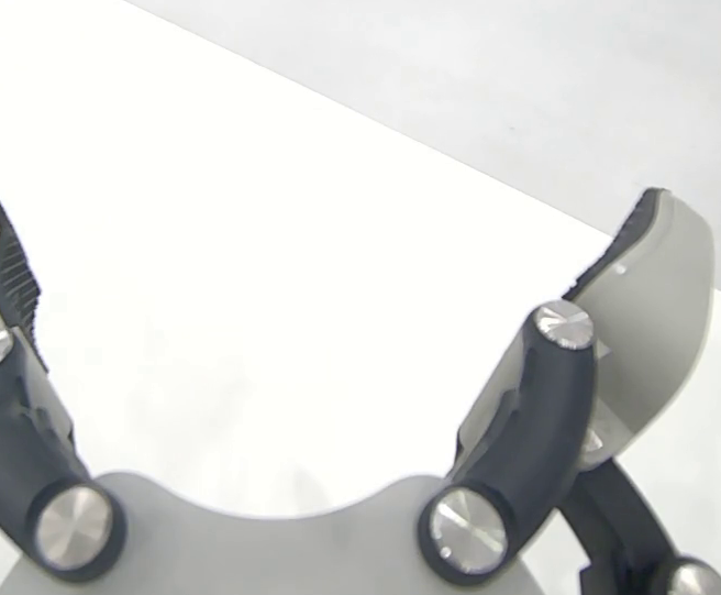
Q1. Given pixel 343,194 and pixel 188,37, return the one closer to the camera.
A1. Pixel 343,194

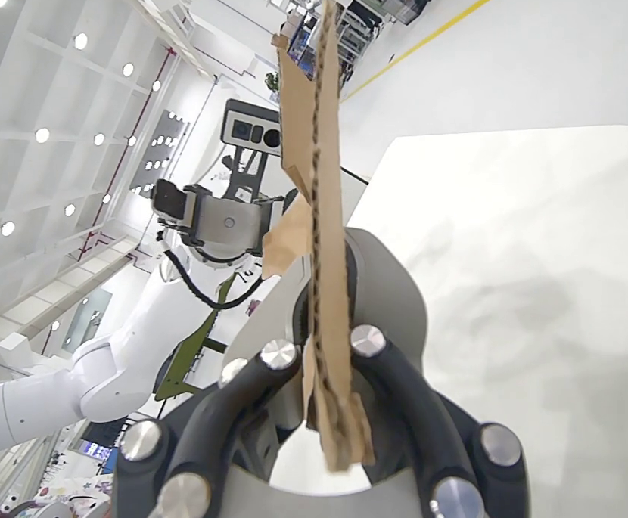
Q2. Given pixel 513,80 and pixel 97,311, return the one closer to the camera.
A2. Pixel 513,80

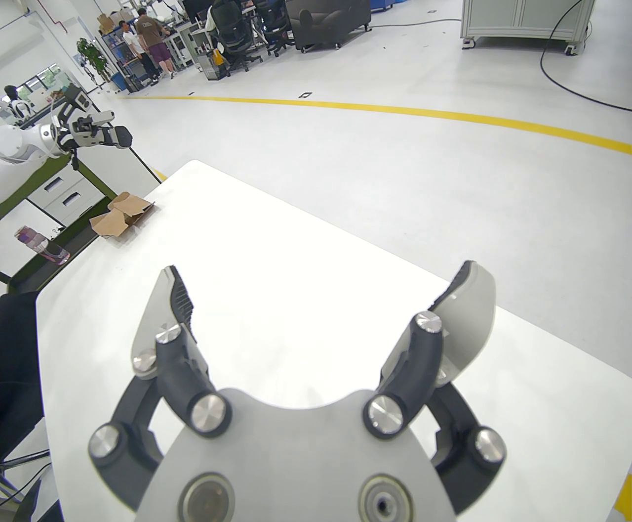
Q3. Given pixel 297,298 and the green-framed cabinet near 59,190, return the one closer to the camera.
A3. Pixel 297,298

